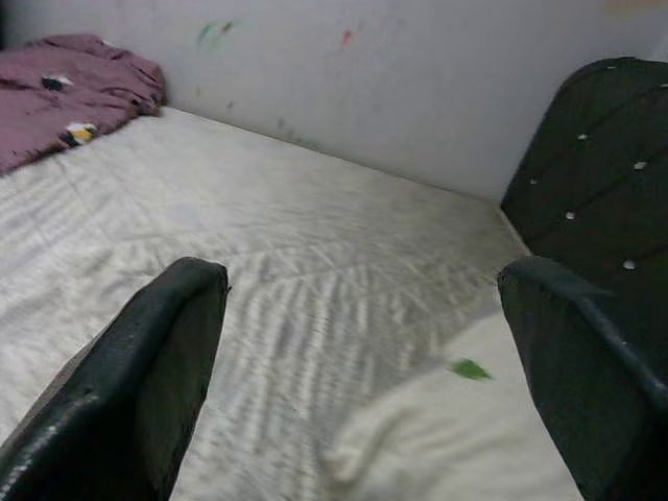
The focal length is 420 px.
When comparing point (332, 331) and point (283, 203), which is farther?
point (283, 203)

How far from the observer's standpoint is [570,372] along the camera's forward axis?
0.076 meters

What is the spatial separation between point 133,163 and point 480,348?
88.3 centimetres

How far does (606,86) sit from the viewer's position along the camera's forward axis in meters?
1.093

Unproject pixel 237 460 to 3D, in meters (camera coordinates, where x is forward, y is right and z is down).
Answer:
(0.477, -0.107, 0.239)

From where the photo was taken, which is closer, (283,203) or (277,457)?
(277,457)

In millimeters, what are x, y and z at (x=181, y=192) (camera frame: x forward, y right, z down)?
(969, -344, -121)

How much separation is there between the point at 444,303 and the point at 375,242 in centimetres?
22.8

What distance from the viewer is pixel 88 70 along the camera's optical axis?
1.270m

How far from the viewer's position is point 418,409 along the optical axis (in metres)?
0.450

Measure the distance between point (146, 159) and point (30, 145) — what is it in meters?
0.233

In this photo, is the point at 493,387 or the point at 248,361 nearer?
the point at 493,387

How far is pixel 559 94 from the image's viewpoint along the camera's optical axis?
1.295 meters

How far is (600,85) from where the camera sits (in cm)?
112.0

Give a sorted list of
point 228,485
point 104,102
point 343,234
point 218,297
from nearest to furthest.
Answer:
point 218,297
point 228,485
point 343,234
point 104,102

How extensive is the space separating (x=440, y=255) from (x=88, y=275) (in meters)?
0.755

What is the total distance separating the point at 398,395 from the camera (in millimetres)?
471

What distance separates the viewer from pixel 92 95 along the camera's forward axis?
3.978ft

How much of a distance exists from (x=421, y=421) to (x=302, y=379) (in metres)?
0.210

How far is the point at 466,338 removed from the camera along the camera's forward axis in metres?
0.585

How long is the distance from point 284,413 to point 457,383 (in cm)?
21.9

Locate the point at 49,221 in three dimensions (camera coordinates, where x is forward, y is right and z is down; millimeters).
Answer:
(751, -496, -43)

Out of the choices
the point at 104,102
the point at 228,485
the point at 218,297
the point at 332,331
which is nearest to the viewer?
the point at 218,297
